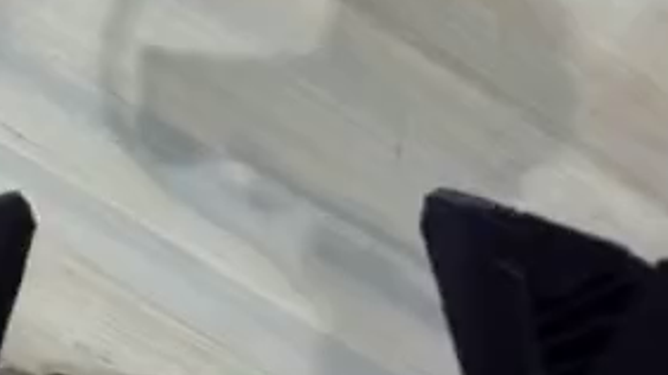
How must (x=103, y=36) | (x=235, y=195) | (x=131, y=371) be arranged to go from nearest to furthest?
(x=103, y=36)
(x=235, y=195)
(x=131, y=371)

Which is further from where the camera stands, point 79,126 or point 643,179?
point 643,179

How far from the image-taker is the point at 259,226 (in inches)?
16.85

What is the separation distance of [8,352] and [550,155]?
0.292 metres

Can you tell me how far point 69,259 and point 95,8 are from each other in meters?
0.129

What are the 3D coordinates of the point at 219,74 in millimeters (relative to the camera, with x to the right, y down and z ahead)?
(-54, -53, 400)

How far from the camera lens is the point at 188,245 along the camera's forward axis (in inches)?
16.89

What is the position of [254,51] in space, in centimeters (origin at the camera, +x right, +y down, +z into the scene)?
(-3.7, -6.3, 39.7)

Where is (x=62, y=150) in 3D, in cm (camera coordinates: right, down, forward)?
(-13.1, -1.8, 40.7)

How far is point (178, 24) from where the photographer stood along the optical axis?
15.37 inches

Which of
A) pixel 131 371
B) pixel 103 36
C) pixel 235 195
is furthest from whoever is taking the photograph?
pixel 131 371

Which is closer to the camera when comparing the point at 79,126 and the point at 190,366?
the point at 79,126

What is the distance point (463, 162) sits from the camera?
1.389 feet

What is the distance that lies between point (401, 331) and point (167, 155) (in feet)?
0.493

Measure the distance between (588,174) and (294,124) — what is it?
141mm

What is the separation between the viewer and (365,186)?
424 millimetres

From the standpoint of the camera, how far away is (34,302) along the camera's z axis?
17.11 inches

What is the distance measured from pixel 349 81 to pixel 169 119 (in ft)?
0.284

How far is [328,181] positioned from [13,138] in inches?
6.07

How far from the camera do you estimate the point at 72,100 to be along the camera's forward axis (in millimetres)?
399

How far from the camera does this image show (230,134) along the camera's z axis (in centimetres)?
41.0

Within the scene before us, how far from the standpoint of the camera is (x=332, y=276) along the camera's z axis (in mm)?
440

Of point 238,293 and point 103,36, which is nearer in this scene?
point 103,36
